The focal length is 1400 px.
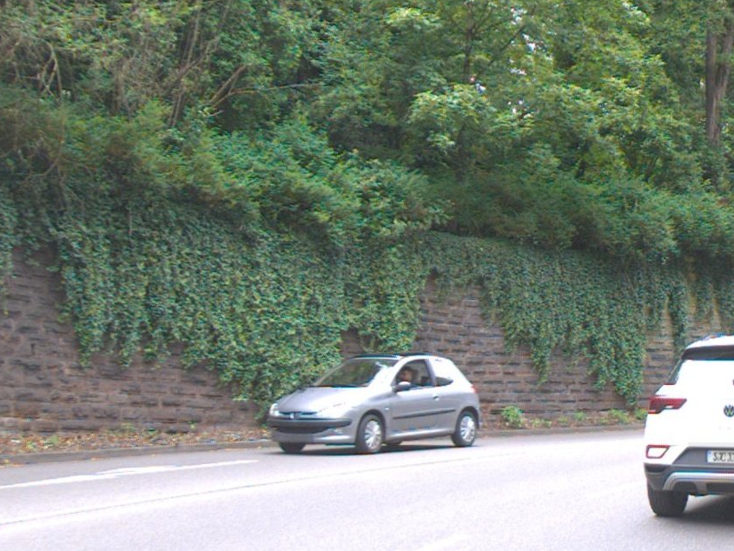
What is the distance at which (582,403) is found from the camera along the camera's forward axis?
99.1 ft

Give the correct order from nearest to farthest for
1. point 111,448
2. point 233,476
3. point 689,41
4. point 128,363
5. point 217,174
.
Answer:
point 233,476, point 111,448, point 128,363, point 217,174, point 689,41

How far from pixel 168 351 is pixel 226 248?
2.17 meters

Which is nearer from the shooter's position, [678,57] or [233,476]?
[233,476]

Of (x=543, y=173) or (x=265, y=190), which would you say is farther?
(x=543, y=173)

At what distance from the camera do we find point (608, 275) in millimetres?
31237

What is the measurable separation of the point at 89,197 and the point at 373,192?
6456 millimetres

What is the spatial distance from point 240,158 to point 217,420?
14.8ft

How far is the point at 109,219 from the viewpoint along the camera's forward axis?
21917 millimetres

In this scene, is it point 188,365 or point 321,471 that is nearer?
point 321,471

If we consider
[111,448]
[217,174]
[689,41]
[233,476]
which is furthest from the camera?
[689,41]

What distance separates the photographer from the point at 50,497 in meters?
13.6

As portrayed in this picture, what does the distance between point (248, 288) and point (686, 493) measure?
546 inches

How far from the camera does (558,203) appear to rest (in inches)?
1196

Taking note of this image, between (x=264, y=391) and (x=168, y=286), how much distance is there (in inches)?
104

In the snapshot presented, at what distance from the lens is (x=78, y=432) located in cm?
2114

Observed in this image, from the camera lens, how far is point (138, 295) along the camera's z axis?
22101 mm

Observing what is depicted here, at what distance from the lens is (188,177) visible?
22.7 meters

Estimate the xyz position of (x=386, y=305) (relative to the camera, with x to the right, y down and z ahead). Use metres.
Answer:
(0.35, 0.54, 26.42)

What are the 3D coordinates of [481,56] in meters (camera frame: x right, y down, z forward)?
(2.74, -5.00, 33.60)

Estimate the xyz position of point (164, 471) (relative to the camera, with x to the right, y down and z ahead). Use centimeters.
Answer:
(-236, 220, 1675)

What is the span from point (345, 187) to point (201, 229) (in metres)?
3.62

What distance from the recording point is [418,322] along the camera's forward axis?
1059 inches
